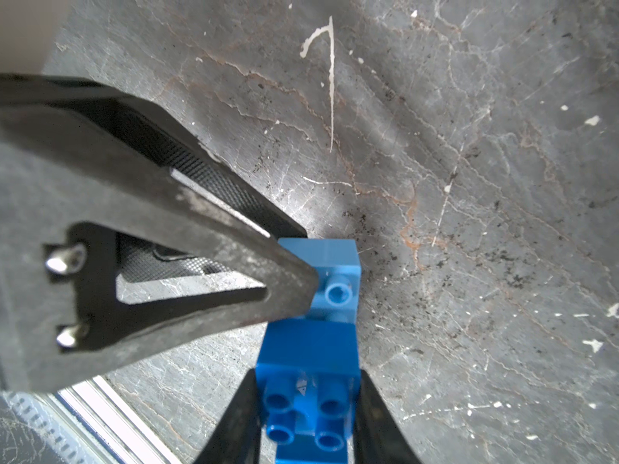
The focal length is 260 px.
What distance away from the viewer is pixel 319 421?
0.081 meters

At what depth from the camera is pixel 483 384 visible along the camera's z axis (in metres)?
0.190

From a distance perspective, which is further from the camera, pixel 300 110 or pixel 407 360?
pixel 407 360

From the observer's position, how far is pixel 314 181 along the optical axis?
0.174 metres

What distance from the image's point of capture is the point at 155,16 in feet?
0.545

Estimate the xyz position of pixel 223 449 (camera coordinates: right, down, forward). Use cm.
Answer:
(-2.0, 4.8, 6.1)

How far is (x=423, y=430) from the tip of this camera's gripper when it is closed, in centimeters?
17.5

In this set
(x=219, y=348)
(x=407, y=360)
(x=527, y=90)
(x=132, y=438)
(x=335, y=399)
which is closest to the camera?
(x=335, y=399)

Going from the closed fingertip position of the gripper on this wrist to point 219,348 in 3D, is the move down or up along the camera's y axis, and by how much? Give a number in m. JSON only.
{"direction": "down", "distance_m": 0.041}

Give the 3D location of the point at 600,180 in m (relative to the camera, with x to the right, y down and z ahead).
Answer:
(0.166, -0.027, 0.147)

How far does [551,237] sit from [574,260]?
20 millimetres

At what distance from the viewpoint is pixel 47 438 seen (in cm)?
28.7

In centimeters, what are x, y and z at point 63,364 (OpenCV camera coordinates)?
(-6.3, 3.2, 6.7)

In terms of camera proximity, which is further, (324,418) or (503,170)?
(503,170)

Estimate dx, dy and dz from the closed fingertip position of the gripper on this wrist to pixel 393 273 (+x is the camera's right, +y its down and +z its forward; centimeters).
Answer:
(5.7, -2.4, 8.6)

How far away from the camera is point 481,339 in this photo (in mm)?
182

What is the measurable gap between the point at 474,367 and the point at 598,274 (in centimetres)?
9.3

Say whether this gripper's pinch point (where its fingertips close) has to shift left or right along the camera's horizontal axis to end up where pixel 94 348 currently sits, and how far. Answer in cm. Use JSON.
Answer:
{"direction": "left", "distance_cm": 5.9}

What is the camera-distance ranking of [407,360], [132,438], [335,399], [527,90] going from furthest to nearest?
[132,438], [407,360], [527,90], [335,399]

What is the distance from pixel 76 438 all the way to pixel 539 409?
0.435 m

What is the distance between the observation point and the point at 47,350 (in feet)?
0.209

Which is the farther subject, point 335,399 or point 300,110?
point 300,110

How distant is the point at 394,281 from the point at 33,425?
410 mm

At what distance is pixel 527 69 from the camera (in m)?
0.141

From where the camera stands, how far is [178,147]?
0.091m

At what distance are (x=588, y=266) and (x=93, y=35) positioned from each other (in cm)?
34.8

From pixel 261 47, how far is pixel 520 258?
0.204 metres
